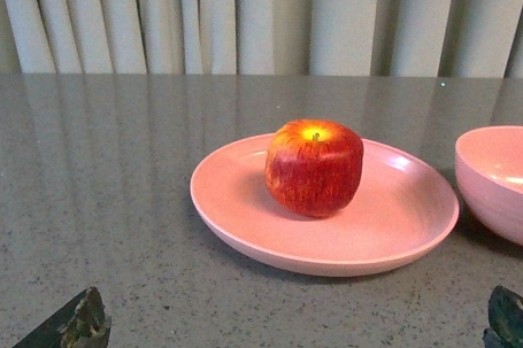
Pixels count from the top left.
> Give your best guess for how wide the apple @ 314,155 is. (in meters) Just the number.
0.068
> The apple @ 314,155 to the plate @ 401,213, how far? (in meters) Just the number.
0.095
